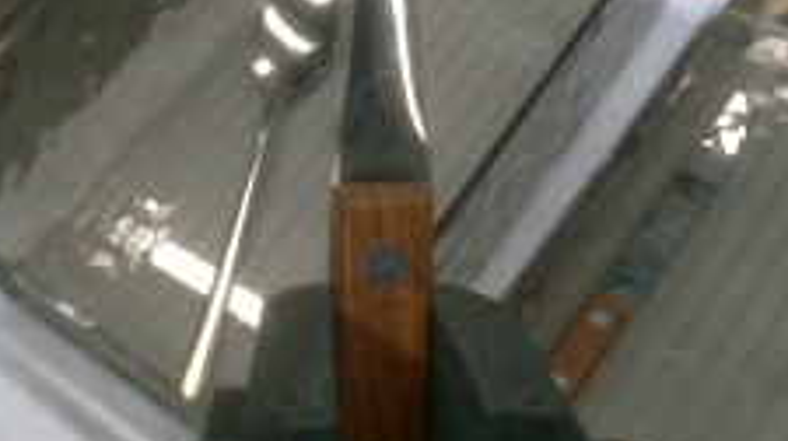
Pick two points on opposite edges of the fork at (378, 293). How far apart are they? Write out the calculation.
Physical size ≈ 1.2 cm
Edges: (330, 293), (432, 294)
Size in pixels = √((432 - 330)² + (294 - 293)²) = 102 px
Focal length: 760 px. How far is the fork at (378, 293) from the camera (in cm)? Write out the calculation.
Depth = focal length × physical size / size in pixels = 760 × 1.2 / 102 = 8.9 cm
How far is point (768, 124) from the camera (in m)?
0.280
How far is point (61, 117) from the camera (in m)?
0.275
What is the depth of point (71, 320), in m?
0.197
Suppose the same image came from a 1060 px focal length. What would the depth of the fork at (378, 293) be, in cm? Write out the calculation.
Depth = focal length × physical size / size in pixels = 1060 × 1.2 / 102 = 12.5 cm
